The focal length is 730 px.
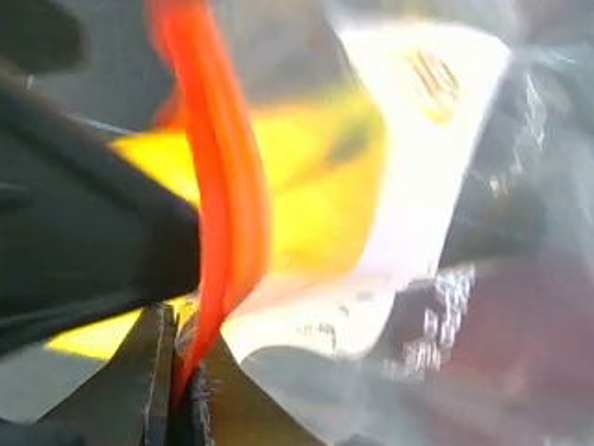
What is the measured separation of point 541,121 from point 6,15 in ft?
0.772

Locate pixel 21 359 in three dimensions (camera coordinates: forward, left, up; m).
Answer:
(0.399, 0.158, -0.079)

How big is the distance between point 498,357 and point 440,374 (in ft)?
0.085

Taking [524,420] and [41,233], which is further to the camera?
[524,420]

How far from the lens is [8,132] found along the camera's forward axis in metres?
0.083

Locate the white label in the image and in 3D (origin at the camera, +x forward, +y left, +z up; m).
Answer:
(418,164), at (0.333, -0.052, 0.026)

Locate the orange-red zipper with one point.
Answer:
(214,164)

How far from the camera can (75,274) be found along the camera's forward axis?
98mm

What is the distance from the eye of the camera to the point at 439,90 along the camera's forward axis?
331 mm

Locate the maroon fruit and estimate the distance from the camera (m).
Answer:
(557, 322), 0.331 m

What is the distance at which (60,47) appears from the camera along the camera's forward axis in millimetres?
177

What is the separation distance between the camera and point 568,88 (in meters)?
0.324

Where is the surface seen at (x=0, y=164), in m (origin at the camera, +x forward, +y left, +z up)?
(0.084, 0.036, 0.007)

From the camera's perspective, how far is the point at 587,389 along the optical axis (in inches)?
13.00

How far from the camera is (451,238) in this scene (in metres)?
0.336

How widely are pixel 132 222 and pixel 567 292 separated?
0.269 meters

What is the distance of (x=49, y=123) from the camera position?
0.085 metres

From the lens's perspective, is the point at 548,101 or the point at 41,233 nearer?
the point at 41,233

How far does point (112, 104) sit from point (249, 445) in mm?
321
